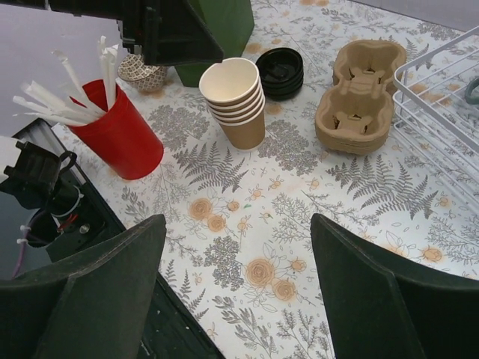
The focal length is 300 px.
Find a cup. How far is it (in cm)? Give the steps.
Position in the image: (120, 136)
Opposite edges: (94, 151), (136, 109)
Apparent size = √((136 − 94)² + (151 − 109)²) = 59 px
Real size ≈ 9.8 cm
Distance = focal length × real size ÷ apparent size = 300 × 9.8 ÷ 59 = 49.8 cm
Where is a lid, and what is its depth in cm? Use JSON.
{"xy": [280, 63], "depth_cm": 56.6}
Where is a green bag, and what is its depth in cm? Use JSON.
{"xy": [228, 19], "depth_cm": 56.9}
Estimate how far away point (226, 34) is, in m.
0.57
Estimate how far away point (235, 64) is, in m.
0.45
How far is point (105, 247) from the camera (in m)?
0.10
